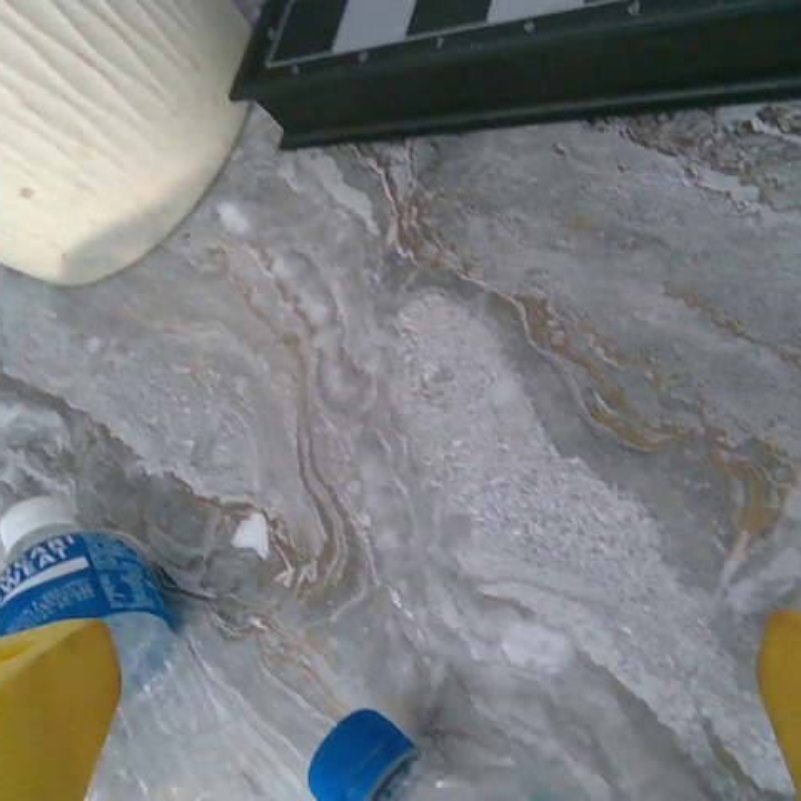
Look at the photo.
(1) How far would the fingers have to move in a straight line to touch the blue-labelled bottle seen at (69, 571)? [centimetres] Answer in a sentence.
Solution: Right now, the blue-labelled bottle seen at (69, 571) is 21.9 centimetres from the gripper tips.
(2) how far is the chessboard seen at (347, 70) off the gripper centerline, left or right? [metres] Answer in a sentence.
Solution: To be in line with the chessboard seen at (347, 70), the fingertips should slide 0.038 metres to the left.
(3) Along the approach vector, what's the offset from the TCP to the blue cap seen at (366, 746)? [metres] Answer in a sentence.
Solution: The along-axis distance from the fingertips to the blue cap seen at (366, 746) works out to 0.060 metres.
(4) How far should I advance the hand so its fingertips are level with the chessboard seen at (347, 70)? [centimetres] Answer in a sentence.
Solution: The gripper's remaining advance to be level with the chessboard seen at (347, 70) is 25.6 centimetres.
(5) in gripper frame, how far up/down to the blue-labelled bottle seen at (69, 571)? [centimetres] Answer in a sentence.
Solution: The up/down move of the end effector in its own frame that lines it up with the blue-labelled bottle seen at (69, 571) is 9.8 centimetres down.
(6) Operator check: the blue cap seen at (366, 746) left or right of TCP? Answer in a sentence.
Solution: Horizontally, the blue cap seen at (366, 746) is offset from the gripper to the left.
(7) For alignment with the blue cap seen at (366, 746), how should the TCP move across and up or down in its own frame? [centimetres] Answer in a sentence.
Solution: To center the blue cap seen at (366, 746) on the tool axis, the gripper moves 2.0 centimetres to the left and 10.2 centimetres down.
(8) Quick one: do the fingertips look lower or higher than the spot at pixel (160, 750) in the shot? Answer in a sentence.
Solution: In the shot, the fingertips appear higher than the spot at pixel (160, 750).
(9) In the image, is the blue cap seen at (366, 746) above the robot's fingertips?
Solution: No.
